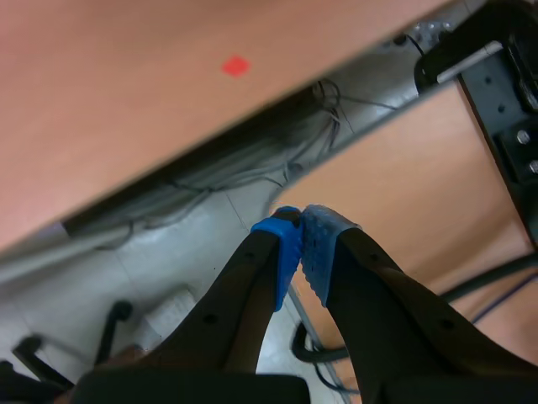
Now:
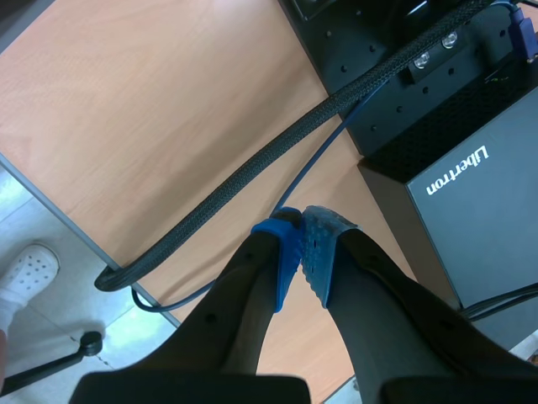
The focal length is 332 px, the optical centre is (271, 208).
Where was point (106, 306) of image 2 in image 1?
hidden
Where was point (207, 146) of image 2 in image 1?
[416, 265]
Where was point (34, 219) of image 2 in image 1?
[191, 267]
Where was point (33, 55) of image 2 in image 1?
[314, 185]
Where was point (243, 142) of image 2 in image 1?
[446, 268]
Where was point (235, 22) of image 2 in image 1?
[460, 178]
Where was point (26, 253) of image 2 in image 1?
[177, 294]
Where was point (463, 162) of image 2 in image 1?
out of view
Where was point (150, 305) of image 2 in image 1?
[335, 384]
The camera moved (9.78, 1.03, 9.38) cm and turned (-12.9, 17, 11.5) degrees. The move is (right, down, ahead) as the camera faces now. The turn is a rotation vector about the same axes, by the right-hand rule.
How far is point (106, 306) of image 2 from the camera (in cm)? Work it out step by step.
Same point in image 1: hidden, so can't triangulate
Estimated depth ≈ 104.0 cm
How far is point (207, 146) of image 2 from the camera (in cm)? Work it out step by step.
Same point in image 1: (416, 265)
Lens distortion: small
Corrected for the turn = (416, 265) rotated by (12.9, -17, -11.5) degrees = (310, 170)
Shift in x = 310 − 207 = 103 px
Pixels from centre = 310 − 271 = 39 px
Depth = (focal length × move right − pixels from centre × move ahead) / shift = (332 × 9.78 − 39 × 9.38) / 103 = (3246.96 − 365.82) / 103 = 2881.14 / 103 = 28.0 cm
